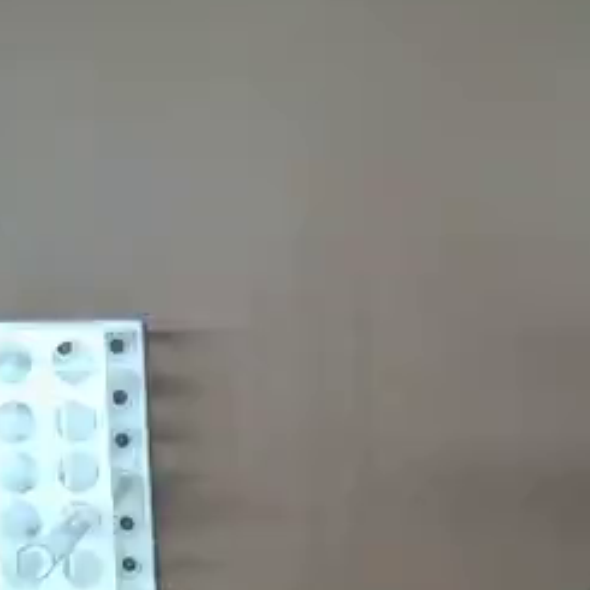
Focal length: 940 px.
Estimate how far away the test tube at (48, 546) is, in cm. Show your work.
Physical size: about 5.7 cm
Edge pixels: (19, 576), (89, 506)
Size in the image = sqrt((89 - 19)^2 + (576 - 506)^2) = 99 px
Depth = focal length * physical size / size in the image = 940 * 5.7 / 99 = 54.1 cm
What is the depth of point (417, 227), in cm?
59.0
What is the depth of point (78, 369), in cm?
50.8
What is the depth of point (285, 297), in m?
0.596
